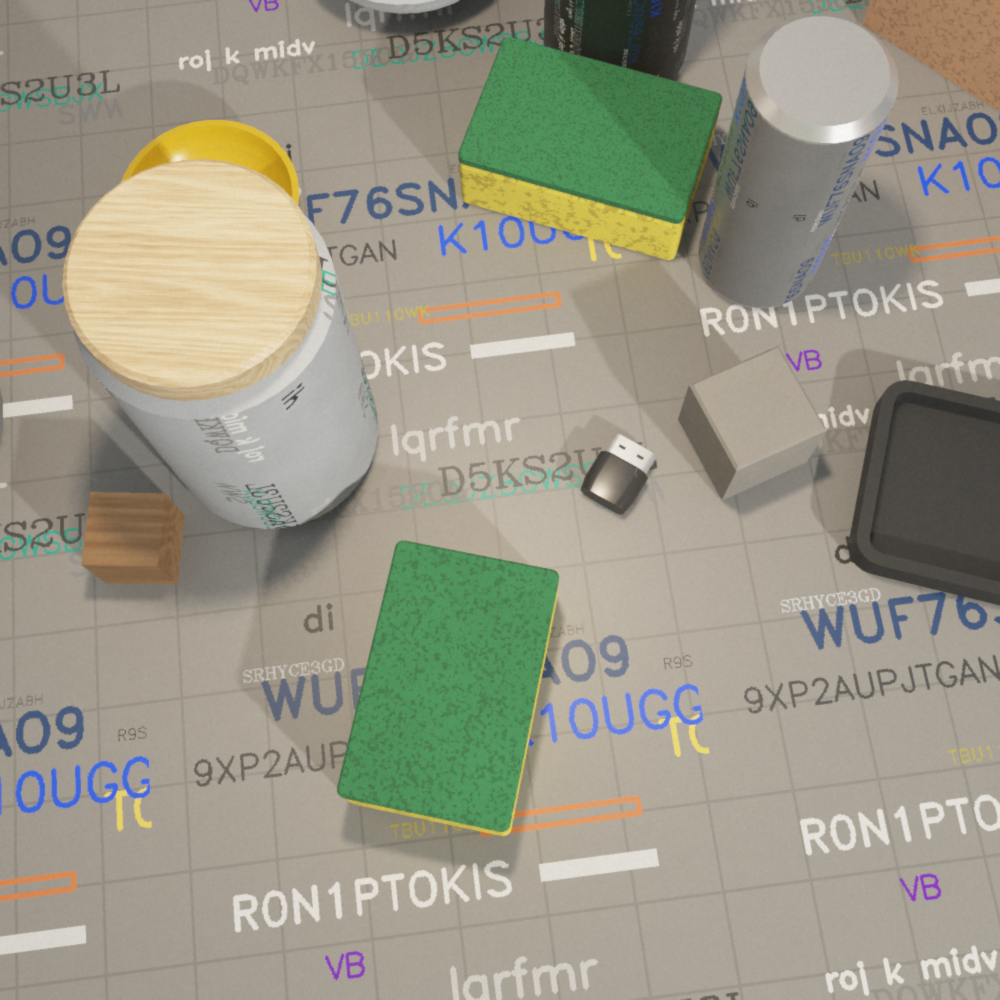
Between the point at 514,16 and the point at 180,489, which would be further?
the point at 514,16

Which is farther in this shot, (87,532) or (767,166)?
(87,532)

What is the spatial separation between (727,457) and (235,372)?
0.666 ft

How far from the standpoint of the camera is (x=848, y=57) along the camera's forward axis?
434 millimetres

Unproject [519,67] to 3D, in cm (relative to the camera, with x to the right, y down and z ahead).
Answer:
(0.9, -19.0, 54.8)

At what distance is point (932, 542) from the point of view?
1.691 ft

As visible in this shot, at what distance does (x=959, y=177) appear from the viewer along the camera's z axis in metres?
0.57

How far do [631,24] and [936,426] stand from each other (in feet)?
0.70

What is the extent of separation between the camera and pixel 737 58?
59.3 cm

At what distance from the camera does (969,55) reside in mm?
566

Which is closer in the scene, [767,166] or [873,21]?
[767,166]

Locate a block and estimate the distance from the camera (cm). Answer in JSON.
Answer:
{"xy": [750, 422], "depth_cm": 49.3}

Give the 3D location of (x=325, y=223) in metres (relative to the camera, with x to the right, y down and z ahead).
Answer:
(-0.080, -0.126, 0.570)

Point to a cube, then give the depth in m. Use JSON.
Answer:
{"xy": [133, 538], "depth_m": 0.494}

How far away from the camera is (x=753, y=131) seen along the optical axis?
44.4cm

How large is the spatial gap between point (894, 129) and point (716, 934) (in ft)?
1.20

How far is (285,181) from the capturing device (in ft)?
1.83

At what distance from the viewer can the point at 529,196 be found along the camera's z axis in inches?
21.51

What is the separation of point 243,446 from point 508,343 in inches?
6.31
